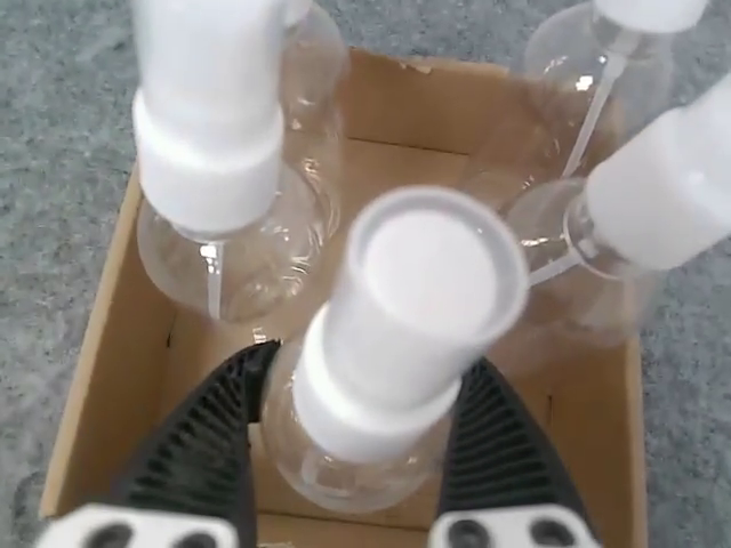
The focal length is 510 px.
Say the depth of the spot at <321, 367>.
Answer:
Roughly 0.087 metres
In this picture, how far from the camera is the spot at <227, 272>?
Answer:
Roughly 0.106 metres
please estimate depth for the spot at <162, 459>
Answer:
Roughly 0.085 metres
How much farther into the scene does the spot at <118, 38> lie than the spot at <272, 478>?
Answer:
Roughly 0.062 metres
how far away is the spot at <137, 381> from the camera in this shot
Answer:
Roughly 0.163 metres
